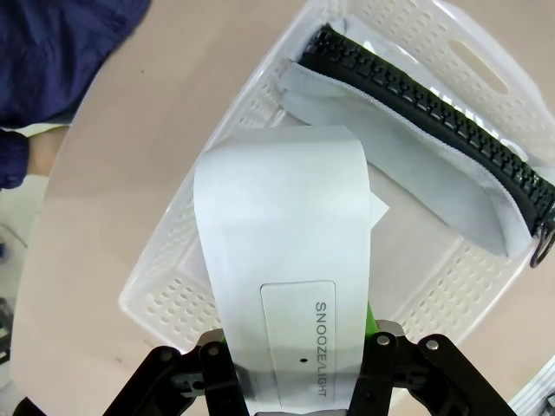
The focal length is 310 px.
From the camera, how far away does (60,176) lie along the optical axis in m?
0.259

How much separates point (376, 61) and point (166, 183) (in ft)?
0.633

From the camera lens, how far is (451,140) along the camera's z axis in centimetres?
13.2

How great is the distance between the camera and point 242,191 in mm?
80

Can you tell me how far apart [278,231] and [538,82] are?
0.304 meters

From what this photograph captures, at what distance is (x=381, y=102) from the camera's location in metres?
0.136

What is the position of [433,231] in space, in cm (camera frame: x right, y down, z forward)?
(12.5, 0.6, 24.3)

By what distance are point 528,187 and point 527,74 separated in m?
0.168

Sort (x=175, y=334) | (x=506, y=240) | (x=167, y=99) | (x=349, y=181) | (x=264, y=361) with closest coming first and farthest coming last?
(x=349, y=181) → (x=264, y=361) → (x=506, y=240) → (x=175, y=334) → (x=167, y=99)

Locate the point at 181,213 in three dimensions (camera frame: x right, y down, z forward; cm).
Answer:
(-6.5, -0.7, 19.2)

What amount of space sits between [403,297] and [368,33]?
224 millimetres

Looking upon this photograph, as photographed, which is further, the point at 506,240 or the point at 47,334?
the point at 47,334

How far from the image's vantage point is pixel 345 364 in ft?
0.330

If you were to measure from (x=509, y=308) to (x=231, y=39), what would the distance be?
0.366 metres

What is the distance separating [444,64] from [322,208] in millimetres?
191

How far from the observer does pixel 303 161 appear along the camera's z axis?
0.266 feet

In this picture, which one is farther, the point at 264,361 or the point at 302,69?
the point at 302,69

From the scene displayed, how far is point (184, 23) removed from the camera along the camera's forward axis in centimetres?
22.0

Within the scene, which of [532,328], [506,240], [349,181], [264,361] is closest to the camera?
[349,181]

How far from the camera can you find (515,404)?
0.288m

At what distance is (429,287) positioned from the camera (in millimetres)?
248

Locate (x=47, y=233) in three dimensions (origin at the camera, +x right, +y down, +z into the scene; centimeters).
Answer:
(-25.9, 1.0, 27.5)
